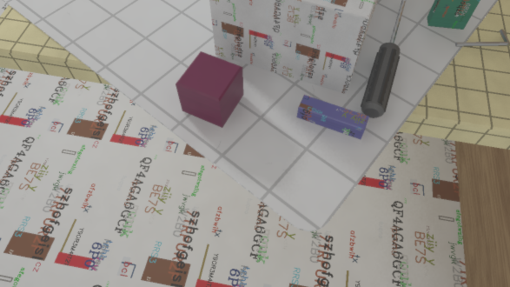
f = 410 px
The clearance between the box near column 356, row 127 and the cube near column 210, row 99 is 49mm.
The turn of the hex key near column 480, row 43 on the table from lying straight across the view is 2°.
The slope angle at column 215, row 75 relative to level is 0°.
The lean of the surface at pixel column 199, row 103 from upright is 0°.
